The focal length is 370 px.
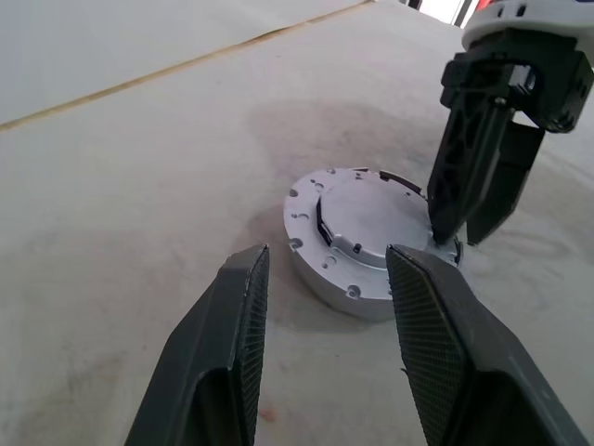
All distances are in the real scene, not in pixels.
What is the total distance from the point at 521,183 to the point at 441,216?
0.167 ft

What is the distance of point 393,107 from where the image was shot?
352 mm

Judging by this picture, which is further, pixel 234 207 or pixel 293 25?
pixel 293 25

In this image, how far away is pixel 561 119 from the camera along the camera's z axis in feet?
0.57

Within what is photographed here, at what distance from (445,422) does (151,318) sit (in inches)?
5.50

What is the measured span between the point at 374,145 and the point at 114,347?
23.6 cm

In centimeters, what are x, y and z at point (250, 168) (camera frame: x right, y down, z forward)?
(-3.2, -4.2, 25.4)

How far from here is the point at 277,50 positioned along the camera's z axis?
1.298 feet

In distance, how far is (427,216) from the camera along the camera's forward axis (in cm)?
20.4

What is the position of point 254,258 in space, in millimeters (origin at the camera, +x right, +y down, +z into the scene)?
(-10, 7, 89)

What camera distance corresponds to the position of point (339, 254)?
183 millimetres

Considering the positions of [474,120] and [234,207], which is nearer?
[474,120]

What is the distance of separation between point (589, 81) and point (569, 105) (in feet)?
0.06

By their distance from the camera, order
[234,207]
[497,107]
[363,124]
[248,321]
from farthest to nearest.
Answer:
[363,124], [234,207], [497,107], [248,321]

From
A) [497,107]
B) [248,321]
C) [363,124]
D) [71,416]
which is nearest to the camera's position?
[248,321]

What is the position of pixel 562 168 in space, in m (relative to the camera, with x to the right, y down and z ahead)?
(0.247, -0.056, 0.336)

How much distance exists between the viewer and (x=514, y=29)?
16.9 centimetres

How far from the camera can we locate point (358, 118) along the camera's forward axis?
32.6cm

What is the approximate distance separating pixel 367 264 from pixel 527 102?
0.356ft

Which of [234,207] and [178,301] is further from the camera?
[234,207]

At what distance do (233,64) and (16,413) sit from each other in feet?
1.05

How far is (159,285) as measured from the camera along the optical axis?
181mm

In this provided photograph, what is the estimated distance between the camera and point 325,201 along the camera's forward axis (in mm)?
199
